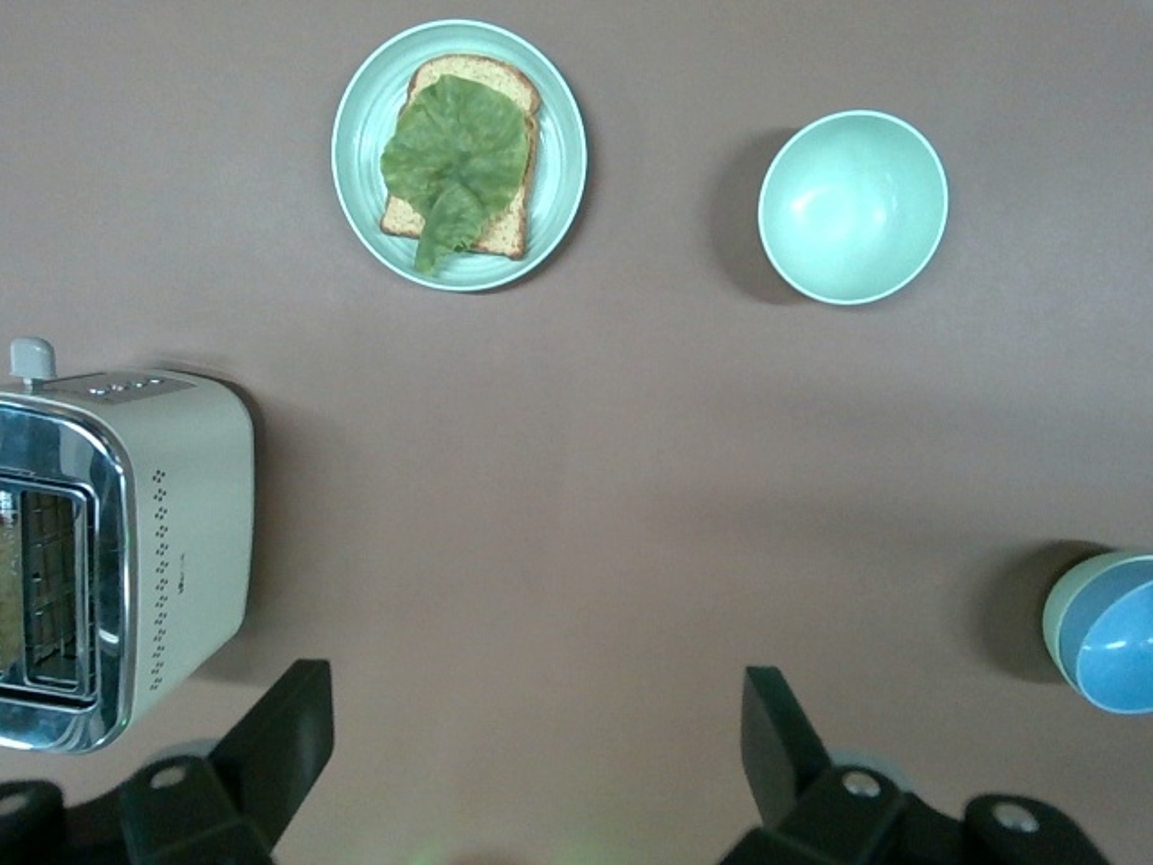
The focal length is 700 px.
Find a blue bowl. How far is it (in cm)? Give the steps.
Location: (1099, 608)
Endpoints: (1098, 555), (1098, 705)
Size in the image = 705 - 555 = 150 px
Actual size ≈ 11.8 cm
Distance = focal length · actual size / size in the image = 700 · 11.8 / 150 = 55.1 cm
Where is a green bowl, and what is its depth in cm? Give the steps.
Location: (854, 193)
Endpoints: (853, 110), (853, 303)
Size in the image = 303 - 110 = 193 px
Actual size ≈ 13.6 cm
Distance = focal length · actual size / size in the image = 700 · 13.6 / 193 = 49.3 cm
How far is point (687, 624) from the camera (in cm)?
62.9
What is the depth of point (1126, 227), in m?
0.55
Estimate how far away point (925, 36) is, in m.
0.53
